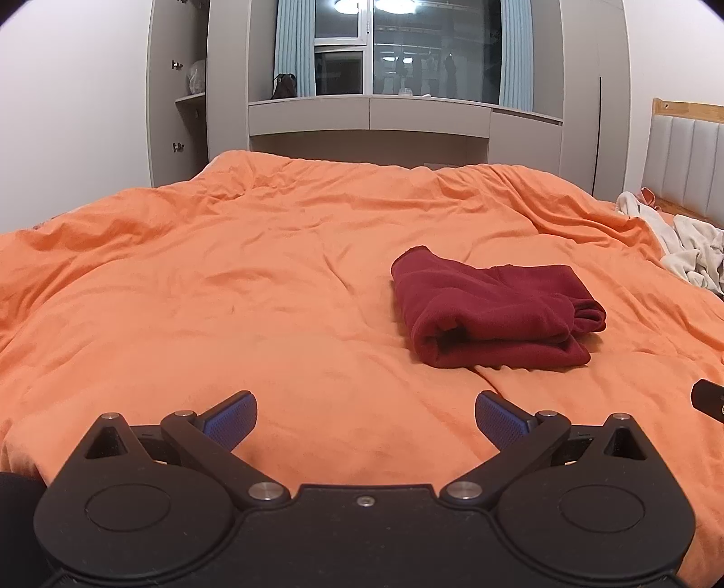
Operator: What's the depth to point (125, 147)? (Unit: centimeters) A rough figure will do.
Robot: 130
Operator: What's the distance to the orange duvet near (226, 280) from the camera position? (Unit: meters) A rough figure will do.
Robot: 0.51
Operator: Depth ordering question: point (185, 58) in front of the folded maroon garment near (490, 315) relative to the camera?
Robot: nope
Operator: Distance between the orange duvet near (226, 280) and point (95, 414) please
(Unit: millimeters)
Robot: 379
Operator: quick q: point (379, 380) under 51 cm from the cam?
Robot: yep
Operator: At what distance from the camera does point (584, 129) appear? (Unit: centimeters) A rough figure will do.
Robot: 153
